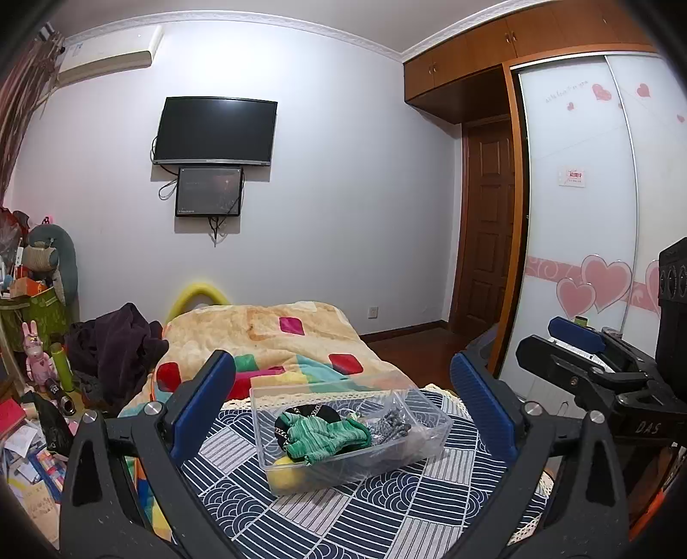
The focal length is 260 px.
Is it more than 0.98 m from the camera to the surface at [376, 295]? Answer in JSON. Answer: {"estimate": true}
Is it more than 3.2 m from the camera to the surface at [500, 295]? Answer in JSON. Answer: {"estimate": false}
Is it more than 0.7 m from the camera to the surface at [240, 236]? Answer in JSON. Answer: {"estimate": true}
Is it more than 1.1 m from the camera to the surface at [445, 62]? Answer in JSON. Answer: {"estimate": true}
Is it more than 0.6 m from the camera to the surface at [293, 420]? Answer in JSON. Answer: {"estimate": false}
